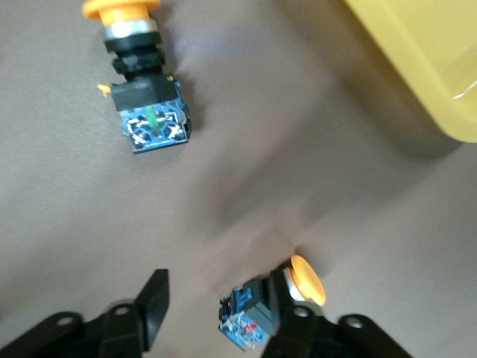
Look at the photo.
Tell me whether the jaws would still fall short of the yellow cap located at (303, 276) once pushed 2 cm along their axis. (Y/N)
Y
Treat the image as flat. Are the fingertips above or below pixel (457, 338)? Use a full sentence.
The fingertips appear above pixel (457, 338) in the image.
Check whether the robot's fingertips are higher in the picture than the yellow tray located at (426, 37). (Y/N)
N.
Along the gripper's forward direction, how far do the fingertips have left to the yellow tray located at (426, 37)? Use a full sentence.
Along the gripper's pointing direction, the yellow tray located at (426, 37) lies ahead of the fingertips by 3.0 cm.
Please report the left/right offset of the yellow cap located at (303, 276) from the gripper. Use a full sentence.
For the fingers to line up with the yellow cap located at (303, 276), the hand should shift 5.6 cm to the right.
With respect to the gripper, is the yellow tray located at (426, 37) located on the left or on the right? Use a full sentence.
Relative to the end effector, the yellow tray located at (426, 37) falls on the right.
